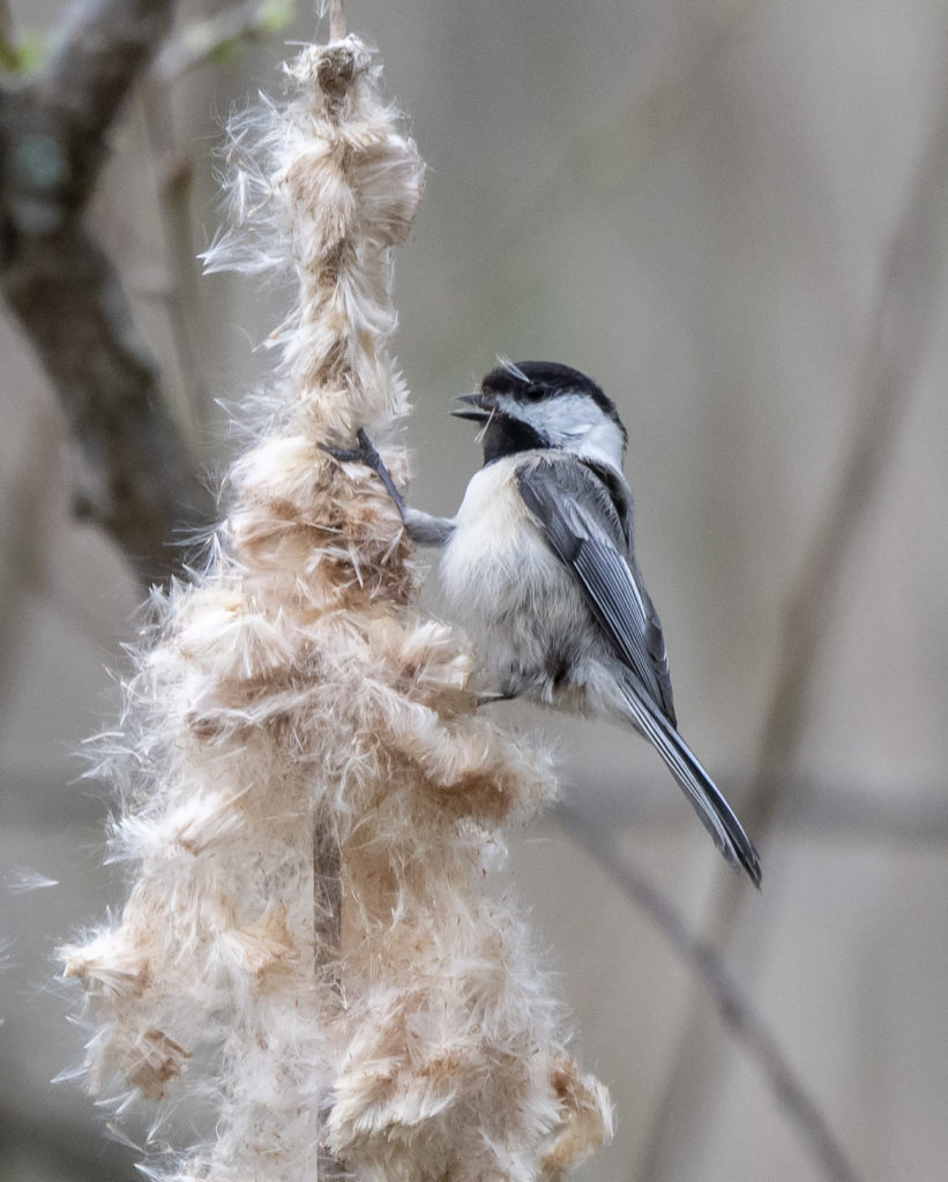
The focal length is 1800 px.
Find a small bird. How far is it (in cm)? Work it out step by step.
Location: (561, 568)
Endpoints: (477, 390), (756, 883)
Size in the image = √((756 − 477)² + (883 − 390)²) = 566 px
Real size ≈ 12.2 cm
Distance = focal length × real size ÷ size in the image = 1800 × 12.2 ÷ 566 = 38.8 cm
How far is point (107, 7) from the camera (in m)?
0.40
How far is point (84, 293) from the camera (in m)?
0.41
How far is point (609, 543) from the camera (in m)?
0.39
